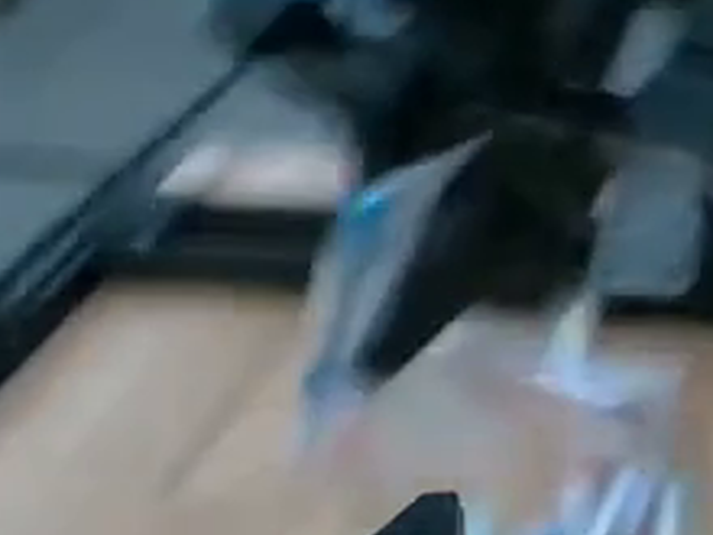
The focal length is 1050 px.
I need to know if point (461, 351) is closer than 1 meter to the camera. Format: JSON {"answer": true}
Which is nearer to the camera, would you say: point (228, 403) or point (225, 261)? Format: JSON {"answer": "point (228, 403)"}
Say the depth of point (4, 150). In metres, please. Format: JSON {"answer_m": 3.092}
